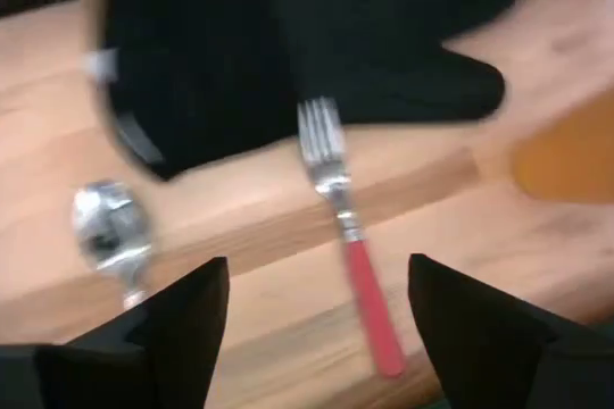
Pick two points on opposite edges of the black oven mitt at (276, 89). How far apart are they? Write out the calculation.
True size ~ 27.8 cm
Edge pixels: (105, 89), (503, 89)
Size in pixels = 503 - 105 = 398 px
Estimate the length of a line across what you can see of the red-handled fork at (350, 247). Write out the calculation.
True size ~ 19.5 cm
Edge pixels: (310, 100), (386, 375)
Size in pixels = sqrt((386 - 310)**2 + (375 - 100)**2) = 285 px
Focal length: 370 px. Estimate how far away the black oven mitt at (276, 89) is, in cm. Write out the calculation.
Distance from the camera = focal length * true size / size in pixels = 370 * 27.8 / 398 = 25.8 cm
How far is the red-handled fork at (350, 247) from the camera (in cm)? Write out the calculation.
Distance from the camera = focal length * true size / size in pixels = 370 * 19.5 / 285 = 25.3 cm
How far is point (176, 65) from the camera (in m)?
0.238
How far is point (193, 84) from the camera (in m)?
0.238
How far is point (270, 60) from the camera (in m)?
0.250
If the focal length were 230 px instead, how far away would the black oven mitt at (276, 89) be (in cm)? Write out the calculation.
Distance from the camera = focal length * true size / size in pixels = 230 * 27.8 / 398 = 16.1 cm
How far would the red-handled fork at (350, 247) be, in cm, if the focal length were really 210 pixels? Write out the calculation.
Distance from the camera = focal length * true size / size in pixels = 210 * 19.5 / 285 = 14.4 cm
